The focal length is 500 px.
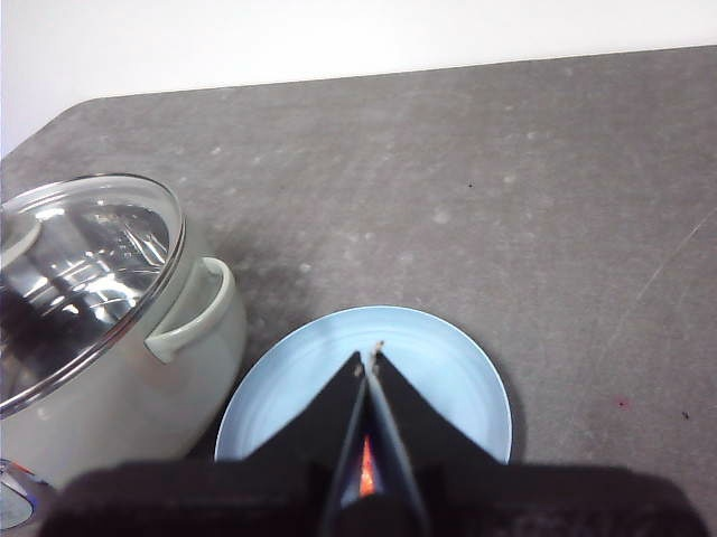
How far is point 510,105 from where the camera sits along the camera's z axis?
62.9 centimetres

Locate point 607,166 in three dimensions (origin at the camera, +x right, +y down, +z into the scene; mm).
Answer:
(239, -101, 506)

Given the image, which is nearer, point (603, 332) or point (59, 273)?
point (603, 332)

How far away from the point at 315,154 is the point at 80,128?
495 millimetres

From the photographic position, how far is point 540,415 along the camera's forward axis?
342 mm

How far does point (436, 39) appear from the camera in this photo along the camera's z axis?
0.725m

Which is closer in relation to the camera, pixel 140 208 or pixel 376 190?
pixel 140 208

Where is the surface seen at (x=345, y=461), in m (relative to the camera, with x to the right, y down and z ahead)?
(-0.004, 0.034, 0.088)

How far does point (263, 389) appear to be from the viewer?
0.390 m

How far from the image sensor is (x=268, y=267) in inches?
20.03

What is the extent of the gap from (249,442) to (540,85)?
1.803 feet

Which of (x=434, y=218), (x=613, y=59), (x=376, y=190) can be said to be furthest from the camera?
(x=613, y=59)

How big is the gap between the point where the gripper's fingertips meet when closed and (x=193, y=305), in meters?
0.226

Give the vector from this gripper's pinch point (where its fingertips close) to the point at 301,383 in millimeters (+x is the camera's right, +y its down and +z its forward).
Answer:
(-52, 66, 264)

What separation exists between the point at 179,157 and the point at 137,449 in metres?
0.496

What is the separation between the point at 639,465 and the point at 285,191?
44.6cm

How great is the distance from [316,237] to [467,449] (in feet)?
1.486

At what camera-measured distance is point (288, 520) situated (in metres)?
0.053

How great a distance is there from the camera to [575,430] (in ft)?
1.083

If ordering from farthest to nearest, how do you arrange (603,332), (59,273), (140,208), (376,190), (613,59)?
1. (613,59)
2. (376,190)
3. (59,273)
4. (140,208)
5. (603,332)

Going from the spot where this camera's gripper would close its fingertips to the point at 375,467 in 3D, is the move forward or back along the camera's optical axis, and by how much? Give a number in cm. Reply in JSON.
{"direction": "back", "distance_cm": 3.1}

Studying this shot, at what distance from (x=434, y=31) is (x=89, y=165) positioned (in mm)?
544

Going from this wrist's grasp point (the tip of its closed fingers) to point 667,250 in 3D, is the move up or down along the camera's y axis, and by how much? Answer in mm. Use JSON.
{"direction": "up", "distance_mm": 40}

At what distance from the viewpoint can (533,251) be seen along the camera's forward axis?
0.448 m

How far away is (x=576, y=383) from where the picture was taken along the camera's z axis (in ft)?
1.157

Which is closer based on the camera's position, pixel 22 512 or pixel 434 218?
pixel 22 512

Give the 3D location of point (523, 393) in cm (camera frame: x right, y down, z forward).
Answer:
(11.0, 8.9, 35.6)
